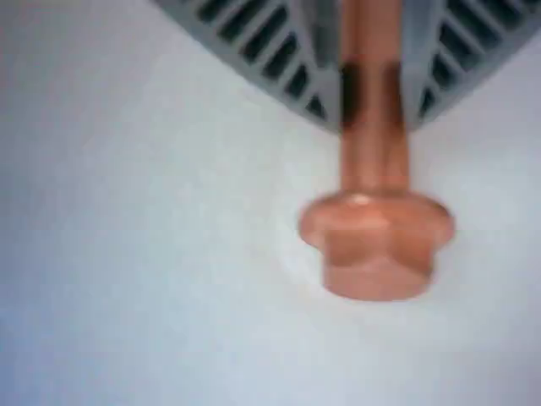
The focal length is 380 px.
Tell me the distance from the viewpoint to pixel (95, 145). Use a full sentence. From the lens, pixel (95, 145) is about 11.4 centimetres away.
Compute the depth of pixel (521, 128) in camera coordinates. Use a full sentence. From the viewpoint of this photo, pixel (521, 128) is 10.1 centimetres away.
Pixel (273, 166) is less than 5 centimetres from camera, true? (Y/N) N.
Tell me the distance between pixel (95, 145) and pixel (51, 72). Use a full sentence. Pixel (95, 145) and pixel (51, 72) sit about 2.3 centimetres from each other.
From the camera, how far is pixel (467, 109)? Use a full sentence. The distance from the camera to pixel (467, 109) is 10.0 centimetres.
